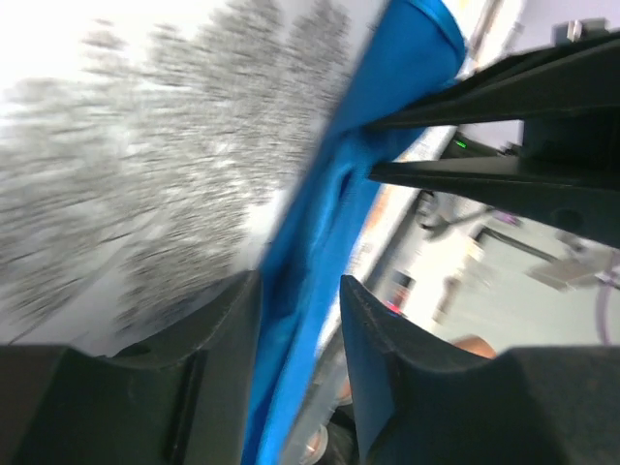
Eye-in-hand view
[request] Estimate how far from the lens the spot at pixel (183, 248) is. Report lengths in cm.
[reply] 10.6 centimeters
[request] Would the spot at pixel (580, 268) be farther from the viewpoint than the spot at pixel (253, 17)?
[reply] Yes
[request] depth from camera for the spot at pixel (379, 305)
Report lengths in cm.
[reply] 10.7 centimeters
